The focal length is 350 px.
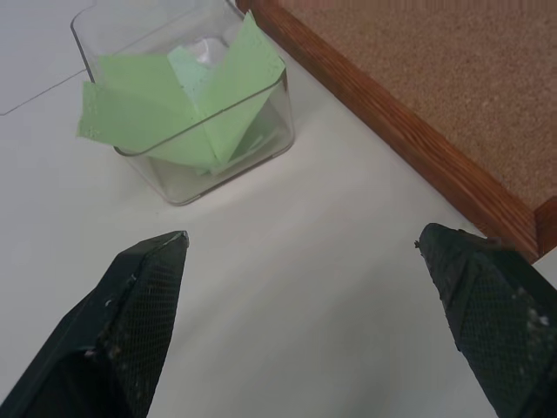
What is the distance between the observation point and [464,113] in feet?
0.68

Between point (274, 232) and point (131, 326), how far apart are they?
0.13m

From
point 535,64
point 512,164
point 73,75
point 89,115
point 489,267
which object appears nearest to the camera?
point 489,267

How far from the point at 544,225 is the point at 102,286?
0.630 feet

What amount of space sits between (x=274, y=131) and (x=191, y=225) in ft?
0.26

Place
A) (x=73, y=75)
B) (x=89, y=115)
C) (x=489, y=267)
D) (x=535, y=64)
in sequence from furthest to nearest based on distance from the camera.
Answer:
(x=73, y=75) > (x=535, y=64) > (x=89, y=115) > (x=489, y=267)

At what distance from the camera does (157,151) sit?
18.7 cm

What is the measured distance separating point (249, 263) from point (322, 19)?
0.662 ft

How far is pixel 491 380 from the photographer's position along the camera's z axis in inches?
2.79

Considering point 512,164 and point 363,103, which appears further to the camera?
point 363,103

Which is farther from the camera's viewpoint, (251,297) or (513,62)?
(513,62)

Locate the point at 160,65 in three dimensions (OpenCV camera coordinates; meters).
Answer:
(-0.080, -0.098, 0.232)

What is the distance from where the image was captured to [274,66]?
17.9 centimetres

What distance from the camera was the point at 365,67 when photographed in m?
0.24

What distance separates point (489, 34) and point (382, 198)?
0.478ft

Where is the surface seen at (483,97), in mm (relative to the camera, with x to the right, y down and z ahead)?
(124, -68, 208)

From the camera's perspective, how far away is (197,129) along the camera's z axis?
18.6 cm

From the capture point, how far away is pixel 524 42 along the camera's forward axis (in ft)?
0.73

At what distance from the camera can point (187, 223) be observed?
0.682 feet

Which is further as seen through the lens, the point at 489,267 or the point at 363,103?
the point at 363,103

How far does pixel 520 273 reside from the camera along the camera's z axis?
6.5cm

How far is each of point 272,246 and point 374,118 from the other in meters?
0.10

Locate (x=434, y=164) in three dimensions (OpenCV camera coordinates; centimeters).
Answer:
(8.5, -2.5, 18.9)
